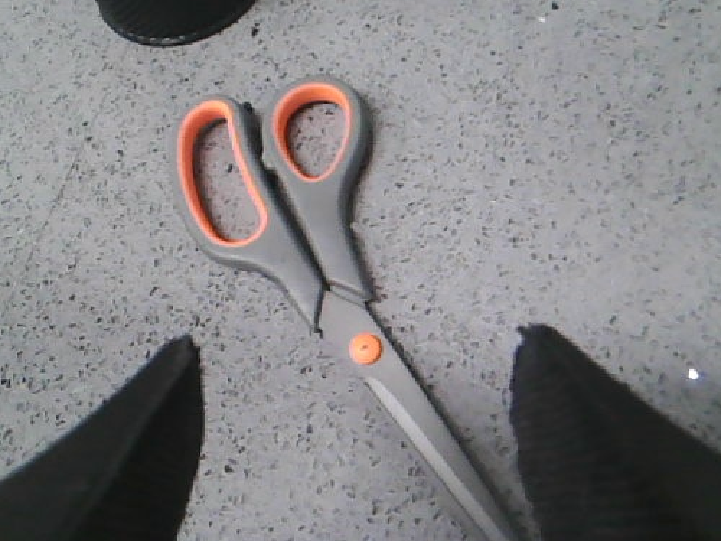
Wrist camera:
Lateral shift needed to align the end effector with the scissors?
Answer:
Left 2.0 centimeters
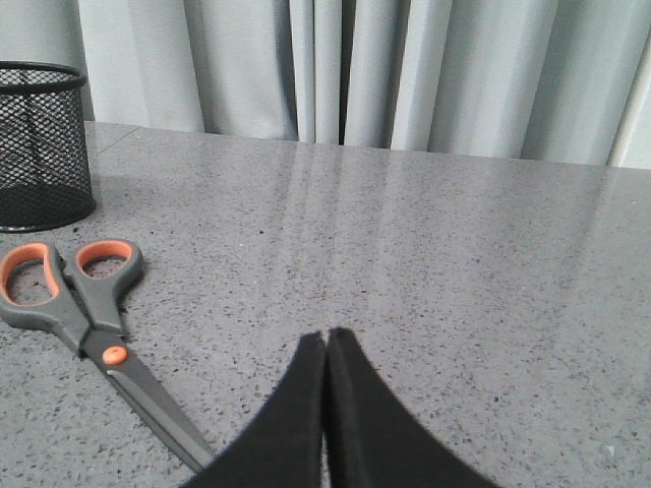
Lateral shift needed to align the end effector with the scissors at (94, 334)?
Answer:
Left 11.0 centimeters
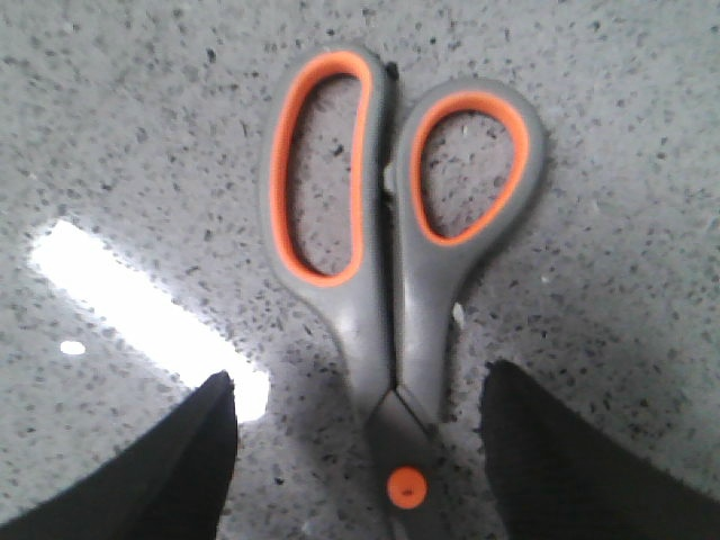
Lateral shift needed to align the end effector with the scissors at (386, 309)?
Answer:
Right 0.6 centimeters
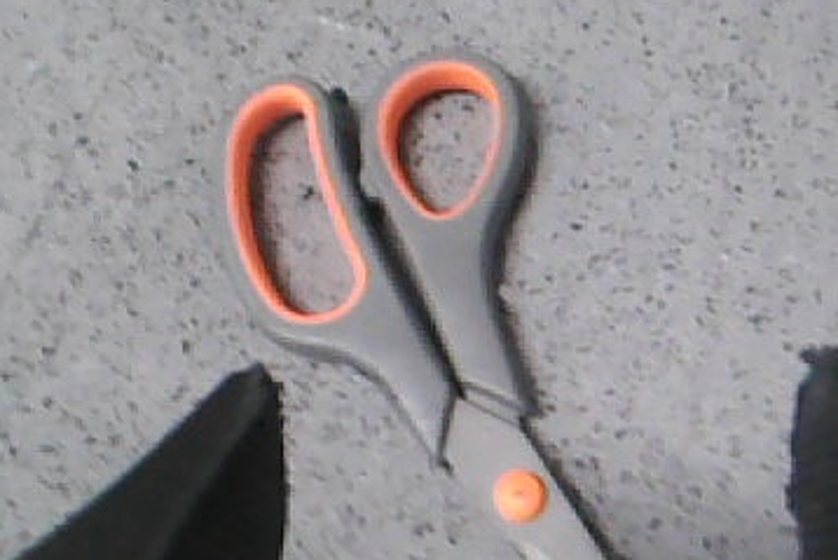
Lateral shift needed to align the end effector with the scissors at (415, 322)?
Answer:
Left 2.7 centimeters
